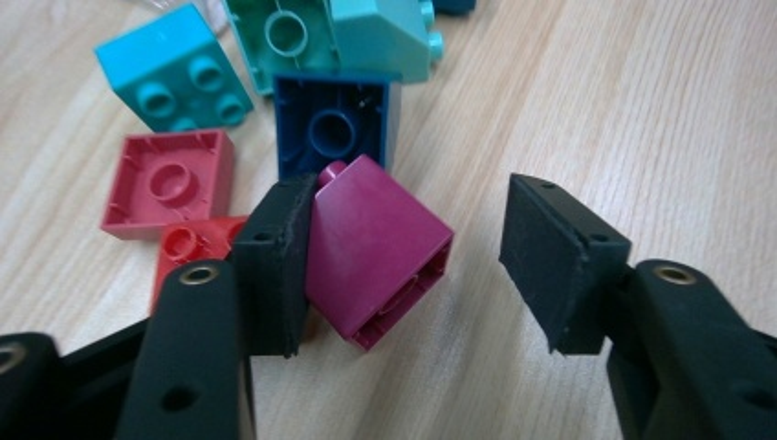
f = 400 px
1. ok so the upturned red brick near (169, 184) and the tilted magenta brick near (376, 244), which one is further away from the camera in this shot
The upturned red brick, I'd say.
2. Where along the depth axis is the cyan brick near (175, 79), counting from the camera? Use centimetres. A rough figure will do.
I'd say 12 cm.
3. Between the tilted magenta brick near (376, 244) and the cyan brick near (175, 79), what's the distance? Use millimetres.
Just about 81 mm.
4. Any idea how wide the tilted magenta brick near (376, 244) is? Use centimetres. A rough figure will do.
Just about 3 cm.
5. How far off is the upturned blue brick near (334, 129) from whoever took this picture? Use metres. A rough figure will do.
Roughly 0.11 m.
